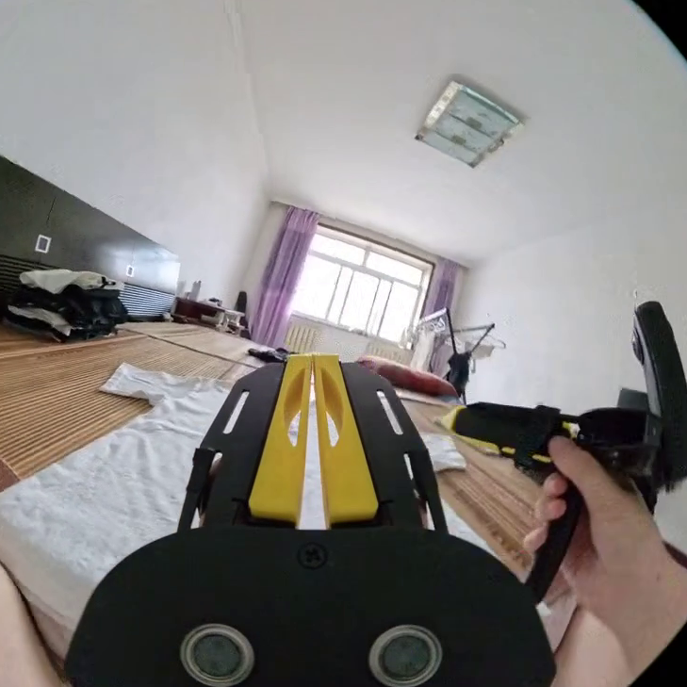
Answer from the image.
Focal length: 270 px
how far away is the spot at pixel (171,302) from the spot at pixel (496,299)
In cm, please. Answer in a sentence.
A straight line from the spot at pixel (496,299) to the spot at pixel (171,302) would be 519 centimetres long.
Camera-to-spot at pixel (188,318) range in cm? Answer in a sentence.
Measured from the camera, the spot at pixel (188,318) is 245 centimetres away.
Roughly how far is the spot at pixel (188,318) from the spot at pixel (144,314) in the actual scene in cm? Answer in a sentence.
distance from the spot at pixel (188,318) to the spot at pixel (144,314) is roughly 60 centimetres
